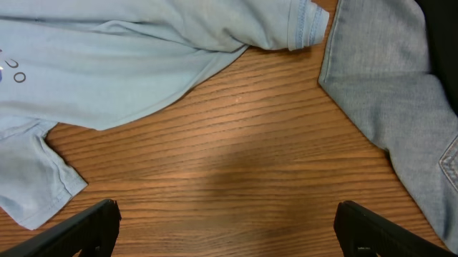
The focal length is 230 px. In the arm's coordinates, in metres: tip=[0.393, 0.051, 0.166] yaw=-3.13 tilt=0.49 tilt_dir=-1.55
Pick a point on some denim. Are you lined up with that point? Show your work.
Denim: pixel (379, 81)
Going straight down, the gripper lands at: (228, 166)
Offset right in the picture ≈ 0.167 m
Offset up in the picture ≈ 0.095 m
Picture right, in the arm's axes = (cos(yaw), sin(yaw)) = (cos(-3.13), sin(-3.13)) = (-1.000, -0.012)
Picture up, in the arm's axes = (-sin(yaw), cos(yaw)) = (0.012, -1.000)
Move = offset right * picture right + offset up * picture up = 0.167 * (-1.000, -0.012) + 0.095 * (0.012, -1.000) = (-0.166, -0.097) m
Target = tip + move = (0.393, 0.051) + (-0.166, -0.097) = (0.227, -0.046) m
Distance to move = sqrt((-0.166)^2 + (-0.097)^2) = 0.192 m
Lined up (within 0.02 m)? 0.192 >= 0.02, so no
